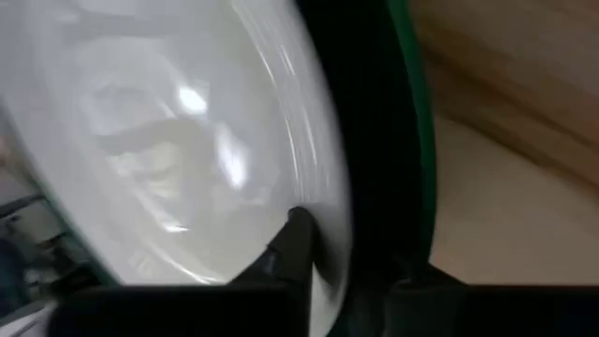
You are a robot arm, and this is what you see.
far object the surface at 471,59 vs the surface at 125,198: The surface at 125,198
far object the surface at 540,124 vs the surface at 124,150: The surface at 124,150
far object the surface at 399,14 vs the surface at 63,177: The surface at 63,177
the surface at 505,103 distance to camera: 3 inches
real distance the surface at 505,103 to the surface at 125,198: 8 inches
